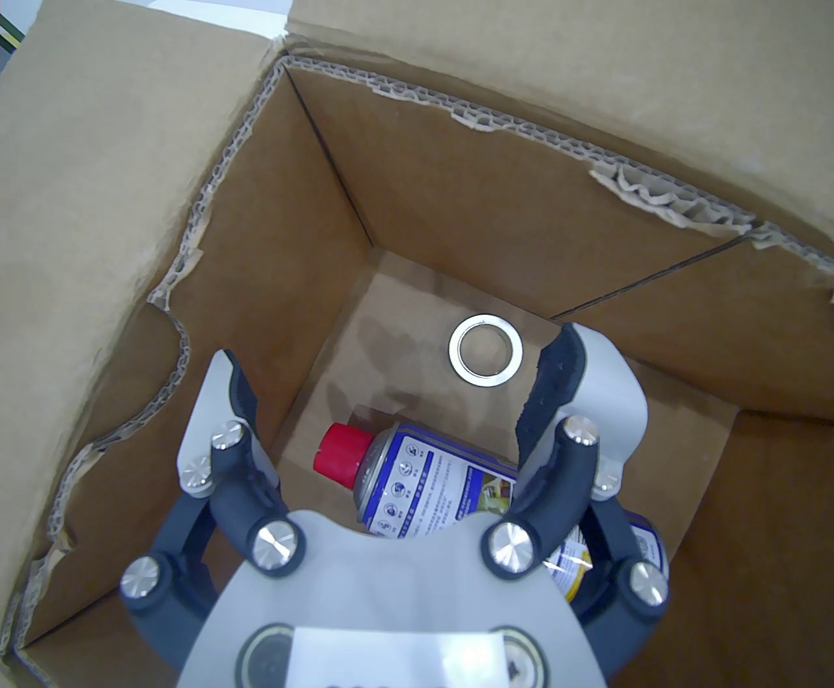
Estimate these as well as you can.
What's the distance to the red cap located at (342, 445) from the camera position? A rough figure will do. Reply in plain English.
Approximately 18 cm.
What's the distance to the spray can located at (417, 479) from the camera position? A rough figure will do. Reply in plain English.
Approximately 16 cm.
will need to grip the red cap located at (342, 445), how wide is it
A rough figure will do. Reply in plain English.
Somewhere near 3 cm.
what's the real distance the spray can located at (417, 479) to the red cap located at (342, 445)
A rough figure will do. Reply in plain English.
approx 5 cm
